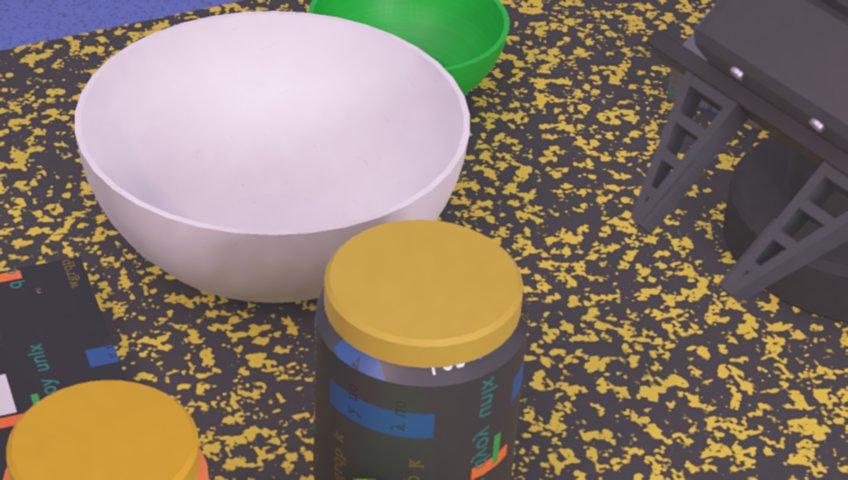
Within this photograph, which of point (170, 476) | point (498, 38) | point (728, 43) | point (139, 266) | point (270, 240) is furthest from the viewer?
point (498, 38)

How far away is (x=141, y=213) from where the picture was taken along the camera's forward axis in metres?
0.86

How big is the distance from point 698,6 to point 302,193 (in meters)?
0.32

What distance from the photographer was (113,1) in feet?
9.32

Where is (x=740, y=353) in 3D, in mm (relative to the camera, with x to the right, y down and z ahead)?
(155, 56, 917)

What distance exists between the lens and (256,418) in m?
0.86

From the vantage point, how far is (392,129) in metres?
0.99

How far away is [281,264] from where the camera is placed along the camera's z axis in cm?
85.6

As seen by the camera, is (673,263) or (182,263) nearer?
(182,263)

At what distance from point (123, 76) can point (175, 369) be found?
165 millimetres

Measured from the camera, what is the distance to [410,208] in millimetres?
867

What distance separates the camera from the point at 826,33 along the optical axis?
1.811ft

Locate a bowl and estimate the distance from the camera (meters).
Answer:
(267,146), 1.006 meters

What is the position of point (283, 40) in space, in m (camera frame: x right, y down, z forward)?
(-0.075, -0.107, 0.998)

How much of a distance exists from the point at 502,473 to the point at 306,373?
0.13 metres

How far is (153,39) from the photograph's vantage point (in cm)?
96.7

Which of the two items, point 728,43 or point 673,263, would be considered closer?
point 728,43

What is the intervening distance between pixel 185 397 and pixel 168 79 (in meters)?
0.19
